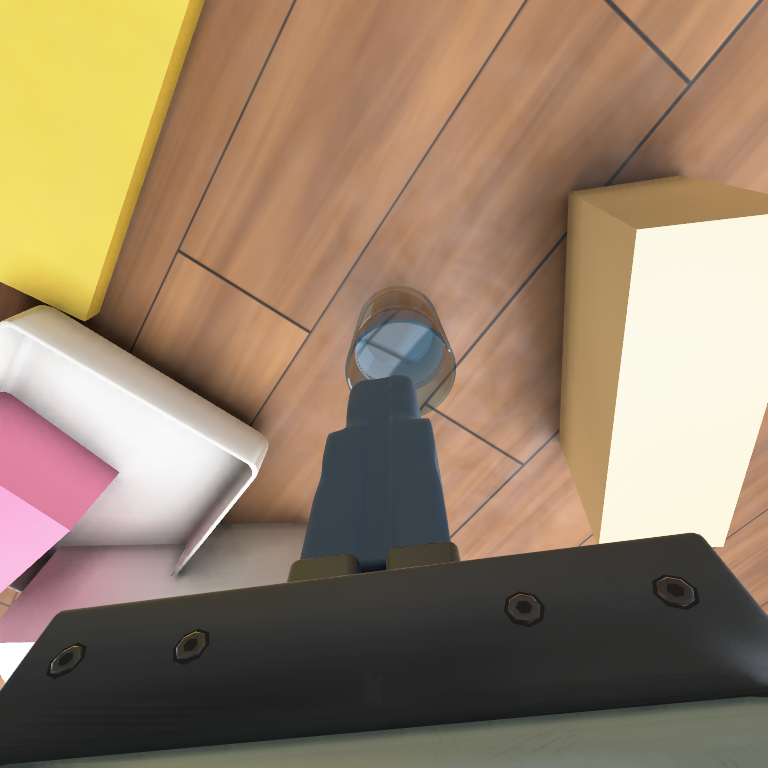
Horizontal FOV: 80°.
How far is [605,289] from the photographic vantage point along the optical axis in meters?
0.270

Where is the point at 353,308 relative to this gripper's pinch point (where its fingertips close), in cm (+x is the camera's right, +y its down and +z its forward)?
(-2.7, -7.2, 22.4)

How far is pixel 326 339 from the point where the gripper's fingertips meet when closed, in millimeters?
246

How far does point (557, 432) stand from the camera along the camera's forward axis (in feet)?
1.404

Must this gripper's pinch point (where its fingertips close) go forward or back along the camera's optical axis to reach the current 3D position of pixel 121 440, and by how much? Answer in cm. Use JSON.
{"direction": "forward", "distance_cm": 25.2}

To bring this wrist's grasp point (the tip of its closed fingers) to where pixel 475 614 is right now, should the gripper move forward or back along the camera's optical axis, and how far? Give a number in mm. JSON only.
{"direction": "back", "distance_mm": 97}

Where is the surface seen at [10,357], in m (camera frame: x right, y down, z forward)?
(-0.292, -0.021, 0.358)

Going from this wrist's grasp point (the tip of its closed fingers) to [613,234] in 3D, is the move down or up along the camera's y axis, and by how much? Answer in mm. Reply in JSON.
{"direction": "up", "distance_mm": 92}

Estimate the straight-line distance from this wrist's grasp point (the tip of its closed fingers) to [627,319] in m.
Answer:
0.160

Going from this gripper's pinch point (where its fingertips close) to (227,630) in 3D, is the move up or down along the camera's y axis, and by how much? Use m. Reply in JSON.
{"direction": "down", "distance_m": 0.023}

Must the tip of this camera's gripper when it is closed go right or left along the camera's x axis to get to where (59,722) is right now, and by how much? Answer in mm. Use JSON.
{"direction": "left", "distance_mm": 40}

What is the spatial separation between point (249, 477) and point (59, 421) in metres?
0.179

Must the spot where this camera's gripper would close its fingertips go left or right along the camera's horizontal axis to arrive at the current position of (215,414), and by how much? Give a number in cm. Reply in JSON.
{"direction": "left", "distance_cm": 14.2}

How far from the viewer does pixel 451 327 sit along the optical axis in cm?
38.3

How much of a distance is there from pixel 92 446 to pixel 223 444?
143mm

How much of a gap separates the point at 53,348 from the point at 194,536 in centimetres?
21.9

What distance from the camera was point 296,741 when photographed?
49 millimetres

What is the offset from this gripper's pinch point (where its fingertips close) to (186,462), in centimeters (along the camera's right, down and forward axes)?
(-18.1, 6.1, 26.2)

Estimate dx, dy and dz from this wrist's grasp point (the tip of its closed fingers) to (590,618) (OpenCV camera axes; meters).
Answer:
(0.023, 0.017, -0.100)

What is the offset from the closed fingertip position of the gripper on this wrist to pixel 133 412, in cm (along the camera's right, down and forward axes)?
(-21.6, 1.4, 23.9)
